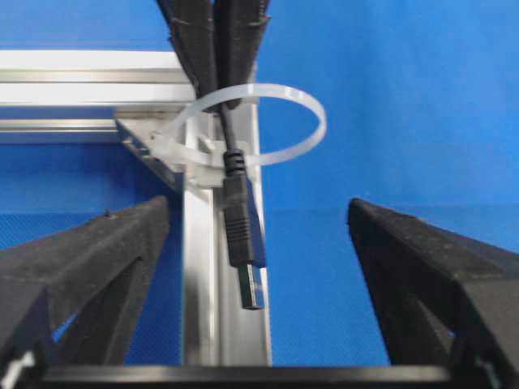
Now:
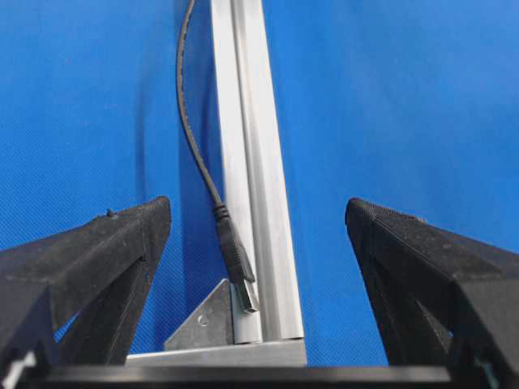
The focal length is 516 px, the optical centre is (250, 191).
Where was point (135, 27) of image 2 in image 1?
hidden
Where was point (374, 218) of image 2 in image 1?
on the gripper
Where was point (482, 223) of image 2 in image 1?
out of view
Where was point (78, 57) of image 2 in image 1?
out of view
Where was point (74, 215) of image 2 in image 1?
out of view
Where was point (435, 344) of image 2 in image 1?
on the gripper
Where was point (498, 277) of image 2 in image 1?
on the gripper
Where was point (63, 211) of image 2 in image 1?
out of view
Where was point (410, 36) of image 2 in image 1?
out of view
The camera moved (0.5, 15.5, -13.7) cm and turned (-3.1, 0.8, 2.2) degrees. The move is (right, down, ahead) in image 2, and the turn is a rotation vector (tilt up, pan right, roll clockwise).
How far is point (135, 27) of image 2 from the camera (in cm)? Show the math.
In image 1: hidden, so can't triangulate
Estimated depth ≈ 32.9 cm
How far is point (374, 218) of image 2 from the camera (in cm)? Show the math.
In image 1: it moves with the camera, so can't triangulate
Estimated depth ≈ 13.0 cm
